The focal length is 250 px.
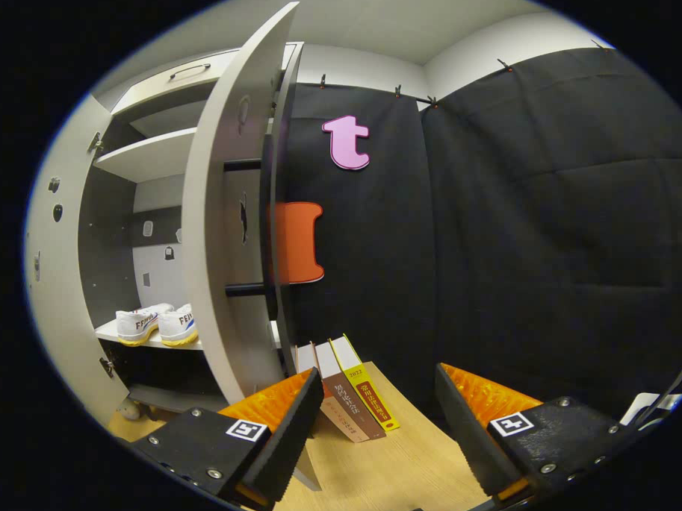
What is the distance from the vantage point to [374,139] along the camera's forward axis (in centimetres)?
89.6

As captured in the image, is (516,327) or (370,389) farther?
(516,327)

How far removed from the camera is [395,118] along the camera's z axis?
3.032 ft

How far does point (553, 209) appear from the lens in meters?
0.482

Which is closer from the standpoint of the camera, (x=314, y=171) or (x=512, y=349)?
(x=512, y=349)

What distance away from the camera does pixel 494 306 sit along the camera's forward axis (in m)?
0.666

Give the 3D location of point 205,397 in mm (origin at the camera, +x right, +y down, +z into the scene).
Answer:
(-332, 366, 392)

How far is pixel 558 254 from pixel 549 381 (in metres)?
0.466

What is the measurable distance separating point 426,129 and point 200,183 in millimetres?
1196

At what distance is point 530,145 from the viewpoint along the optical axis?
1.704 ft

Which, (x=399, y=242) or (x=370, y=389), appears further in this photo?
(x=399, y=242)

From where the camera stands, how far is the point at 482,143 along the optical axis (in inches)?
27.96

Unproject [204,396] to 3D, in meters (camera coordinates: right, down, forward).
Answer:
(-0.338, 0.365, 0.396)

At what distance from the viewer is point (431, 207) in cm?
92.2

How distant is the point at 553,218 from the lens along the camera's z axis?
48.4 centimetres

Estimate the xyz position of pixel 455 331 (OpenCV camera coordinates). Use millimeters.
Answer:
(439, 342, 812)

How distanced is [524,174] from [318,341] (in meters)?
1.006

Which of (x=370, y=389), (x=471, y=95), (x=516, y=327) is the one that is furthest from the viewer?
(x=471, y=95)

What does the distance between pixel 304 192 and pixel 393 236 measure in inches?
15.14

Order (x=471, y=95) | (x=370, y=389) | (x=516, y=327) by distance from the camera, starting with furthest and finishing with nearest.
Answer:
1. (x=471, y=95)
2. (x=516, y=327)
3. (x=370, y=389)

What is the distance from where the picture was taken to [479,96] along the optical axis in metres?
0.674

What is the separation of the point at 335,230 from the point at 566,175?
2.685 feet

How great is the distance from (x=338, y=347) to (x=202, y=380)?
39.1cm
